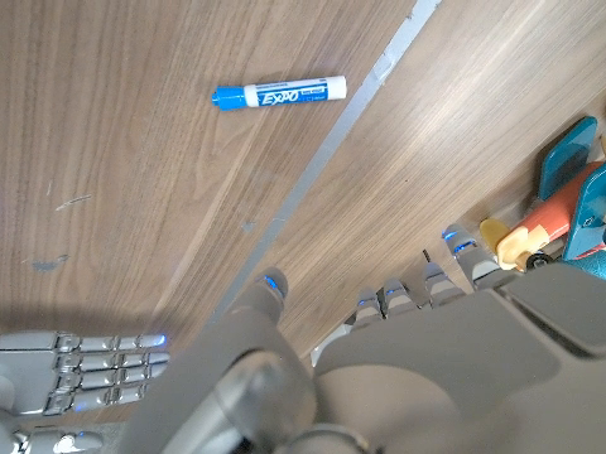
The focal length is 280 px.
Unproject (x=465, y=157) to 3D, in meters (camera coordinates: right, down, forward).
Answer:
(0.224, -0.089, 0.360)

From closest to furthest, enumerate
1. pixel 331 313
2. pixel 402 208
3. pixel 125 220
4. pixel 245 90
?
pixel 245 90
pixel 125 220
pixel 402 208
pixel 331 313

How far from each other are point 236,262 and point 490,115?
15.11 inches

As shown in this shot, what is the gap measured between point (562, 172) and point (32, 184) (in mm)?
708

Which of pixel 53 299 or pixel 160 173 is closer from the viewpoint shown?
pixel 160 173

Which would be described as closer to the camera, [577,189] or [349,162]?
[349,162]

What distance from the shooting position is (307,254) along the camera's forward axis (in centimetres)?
43.6

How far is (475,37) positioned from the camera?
0.27 meters

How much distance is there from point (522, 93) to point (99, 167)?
46.9cm

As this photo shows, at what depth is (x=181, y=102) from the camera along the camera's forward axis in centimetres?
27.7

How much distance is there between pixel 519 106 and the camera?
0.32 m

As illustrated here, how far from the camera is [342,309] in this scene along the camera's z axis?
1.852 ft

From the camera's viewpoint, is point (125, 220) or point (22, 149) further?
point (125, 220)

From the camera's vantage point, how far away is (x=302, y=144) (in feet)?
1.04

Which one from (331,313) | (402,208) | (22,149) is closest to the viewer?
(22,149)

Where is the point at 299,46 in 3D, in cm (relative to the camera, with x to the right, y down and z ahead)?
(-0.1, -14.6, 25.7)

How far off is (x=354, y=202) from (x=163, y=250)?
0.829 ft

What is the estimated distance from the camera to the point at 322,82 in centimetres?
26.5

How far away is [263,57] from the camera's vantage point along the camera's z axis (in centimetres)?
26.0

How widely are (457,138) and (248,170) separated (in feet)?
0.86

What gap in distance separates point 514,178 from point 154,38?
529 millimetres

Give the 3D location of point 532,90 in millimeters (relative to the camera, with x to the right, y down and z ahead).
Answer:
(279, -154, 309)

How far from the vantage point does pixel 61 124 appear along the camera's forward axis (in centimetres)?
27.7
